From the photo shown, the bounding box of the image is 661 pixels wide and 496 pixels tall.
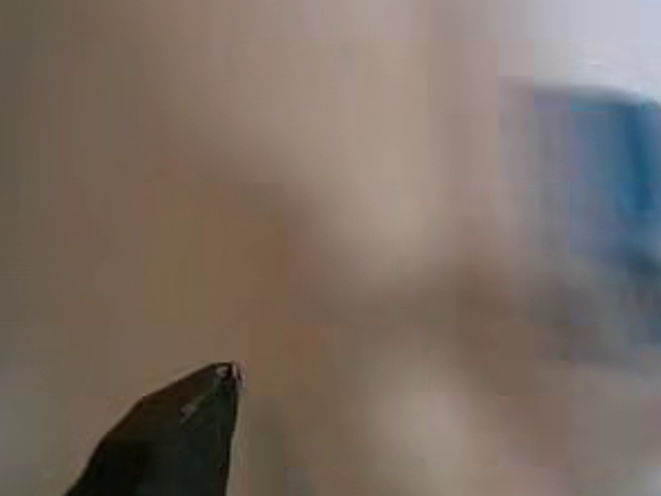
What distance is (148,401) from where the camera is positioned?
0.10 meters

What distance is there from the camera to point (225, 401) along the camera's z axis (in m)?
0.11

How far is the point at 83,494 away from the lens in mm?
80

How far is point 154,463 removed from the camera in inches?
3.23

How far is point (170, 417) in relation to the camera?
0.298 feet
